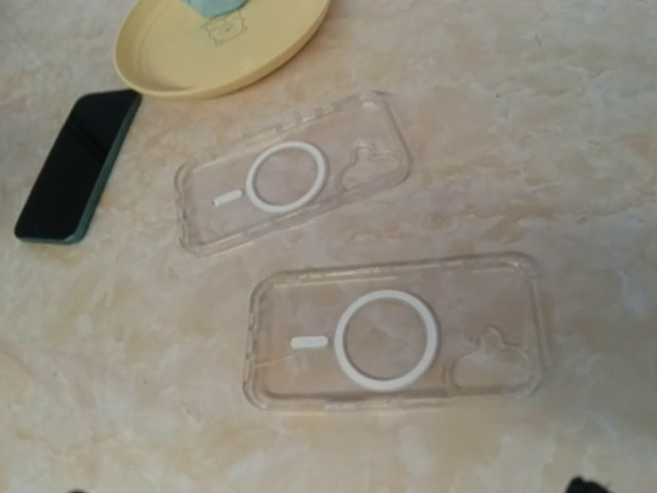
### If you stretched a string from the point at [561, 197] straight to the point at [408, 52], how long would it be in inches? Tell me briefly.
Looks like 6.1 inches.

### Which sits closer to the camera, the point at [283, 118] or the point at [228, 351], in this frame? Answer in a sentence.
I'd say the point at [228, 351].

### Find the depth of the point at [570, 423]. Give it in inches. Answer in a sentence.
It's roughly 9.1 inches from the lens.

